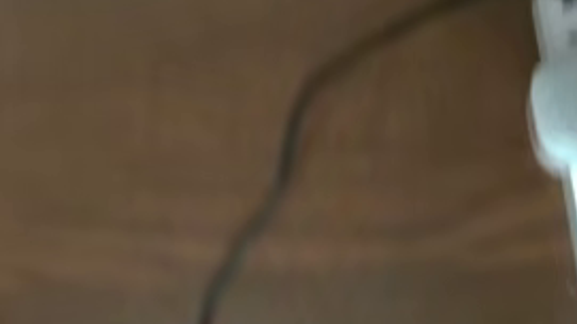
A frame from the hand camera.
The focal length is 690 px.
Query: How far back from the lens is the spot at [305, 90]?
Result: 40.3 cm
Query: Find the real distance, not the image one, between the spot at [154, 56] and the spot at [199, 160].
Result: 7.7 cm
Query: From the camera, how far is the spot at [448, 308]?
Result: 35.6 cm
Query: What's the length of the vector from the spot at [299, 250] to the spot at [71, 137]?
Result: 16.4 cm
